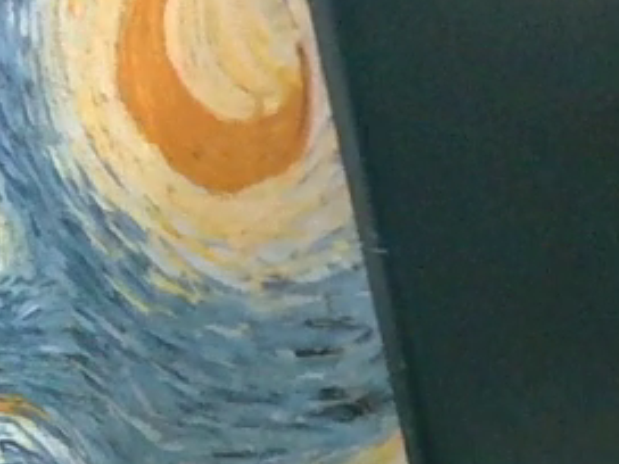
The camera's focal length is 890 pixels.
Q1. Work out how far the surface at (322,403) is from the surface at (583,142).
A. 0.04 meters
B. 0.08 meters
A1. A

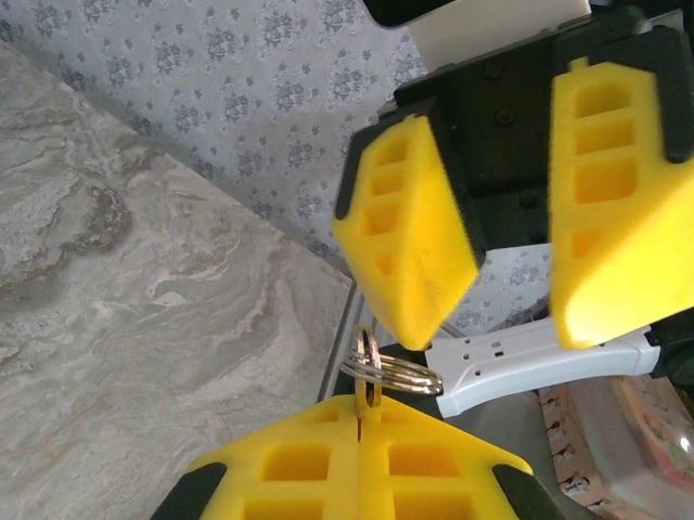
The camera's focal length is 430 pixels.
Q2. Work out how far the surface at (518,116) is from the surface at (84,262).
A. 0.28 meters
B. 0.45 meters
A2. B

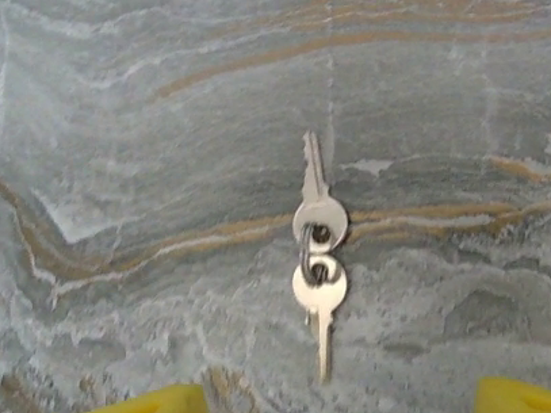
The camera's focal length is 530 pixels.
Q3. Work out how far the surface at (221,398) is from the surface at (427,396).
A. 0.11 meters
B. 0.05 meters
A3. B

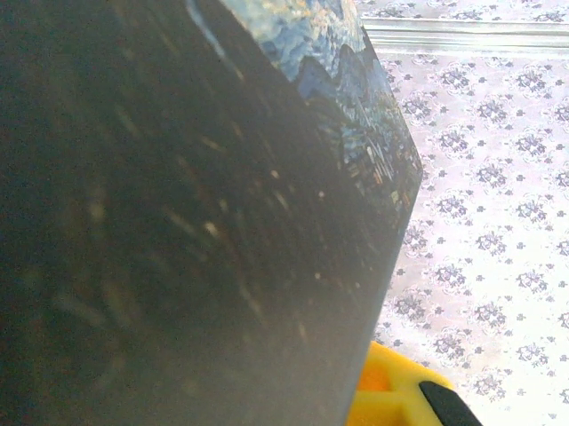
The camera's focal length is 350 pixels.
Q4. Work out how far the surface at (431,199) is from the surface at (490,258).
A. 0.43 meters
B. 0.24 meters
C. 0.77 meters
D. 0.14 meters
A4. D

